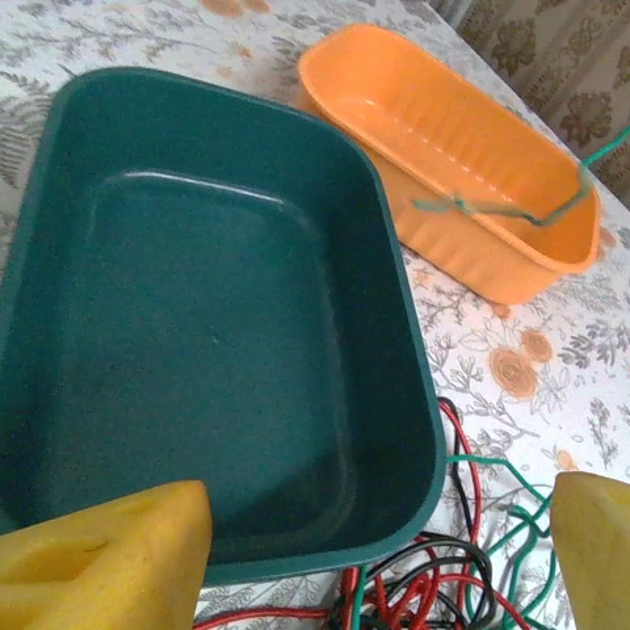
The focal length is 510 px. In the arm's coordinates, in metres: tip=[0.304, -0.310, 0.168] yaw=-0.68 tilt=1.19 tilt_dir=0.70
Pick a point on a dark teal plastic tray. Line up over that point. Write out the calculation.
Dark teal plastic tray: at (184, 330)
Spot straight below the gripper: (262, 590)
Offset right in the image ≈ -0.041 m
Offset up in the image ≈ 0.126 m
Image right, in the arm's axes = (cos(yaw), sin(yaw)) = (cos(-0.68), sin(-0.68)) = (0.778, -0.629)
Image up, in the arm's axes = (-sin(yaw), cos(yaw)) = (0.629, 0.778)
Move = offset right * image right + offset up * image up = -0.041 * (0.778, -0.629) + 0.126 * (0.629, 0.778) = (0.047, 0.124) m
New position = tip + move = (0.304, -0.310) + (0.047, 0.124) = (0.351, -0.186) m
Length of the move = sqrt(0.047^2 + 0.124^2) = 0.133 m
Already lined up (within 0.02 m)? 0.133 >= 0.02, so no
